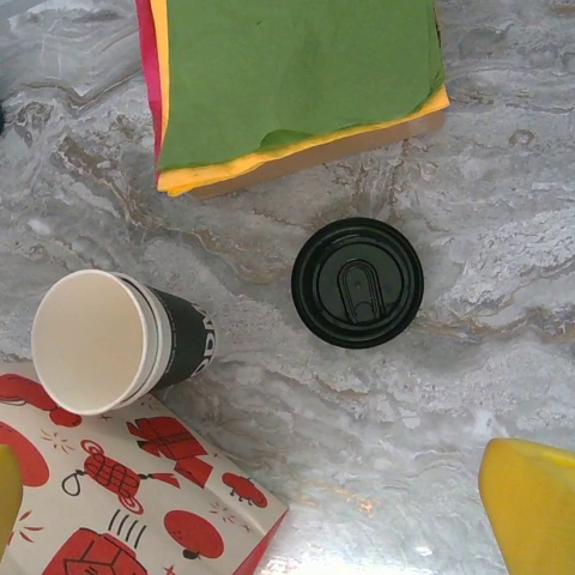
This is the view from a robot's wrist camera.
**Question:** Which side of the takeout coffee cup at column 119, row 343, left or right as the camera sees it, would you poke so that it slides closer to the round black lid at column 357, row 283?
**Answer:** left

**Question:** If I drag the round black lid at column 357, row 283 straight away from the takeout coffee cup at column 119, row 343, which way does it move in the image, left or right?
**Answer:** right

